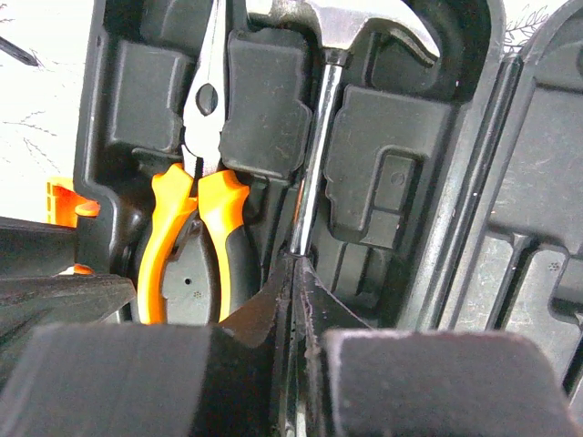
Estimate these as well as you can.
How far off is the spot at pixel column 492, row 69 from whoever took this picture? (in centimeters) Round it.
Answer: I'd estimate 12 centimeters.
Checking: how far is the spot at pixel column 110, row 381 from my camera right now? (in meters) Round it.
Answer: Depth: 0.03 meters.
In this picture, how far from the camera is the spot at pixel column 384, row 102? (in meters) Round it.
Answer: 0.12 meters or so.
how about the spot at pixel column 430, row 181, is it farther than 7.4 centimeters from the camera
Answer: Yes
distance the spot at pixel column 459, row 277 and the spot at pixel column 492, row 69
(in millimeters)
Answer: 72 millimeters or so.
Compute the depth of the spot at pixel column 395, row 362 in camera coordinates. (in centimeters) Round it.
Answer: The depth is 3 centimeters.
